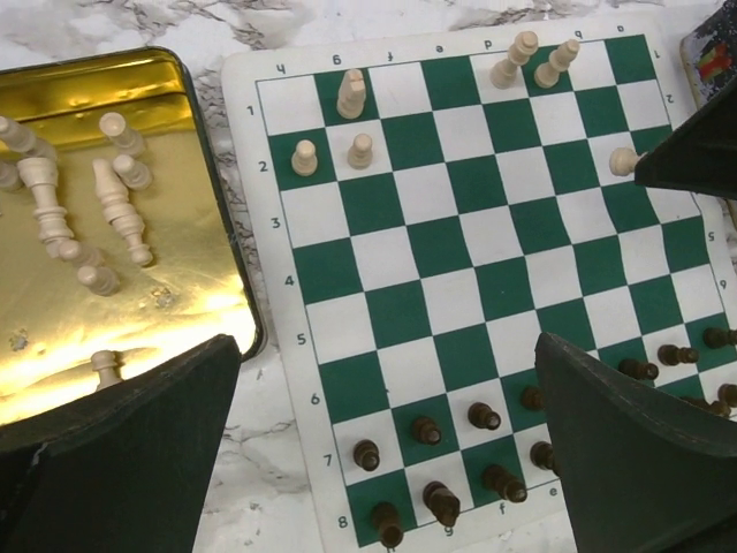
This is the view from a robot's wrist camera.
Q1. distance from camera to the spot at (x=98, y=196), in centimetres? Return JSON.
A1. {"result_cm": 29.0}

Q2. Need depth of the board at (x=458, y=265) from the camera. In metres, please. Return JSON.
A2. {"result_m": 0.326}

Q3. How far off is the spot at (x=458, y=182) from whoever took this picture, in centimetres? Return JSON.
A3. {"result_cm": 33.4}

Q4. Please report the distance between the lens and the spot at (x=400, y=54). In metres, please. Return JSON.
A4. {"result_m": 0.343}

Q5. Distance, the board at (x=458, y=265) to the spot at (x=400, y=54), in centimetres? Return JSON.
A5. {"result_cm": 15.1}

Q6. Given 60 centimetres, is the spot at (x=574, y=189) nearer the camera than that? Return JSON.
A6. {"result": true}

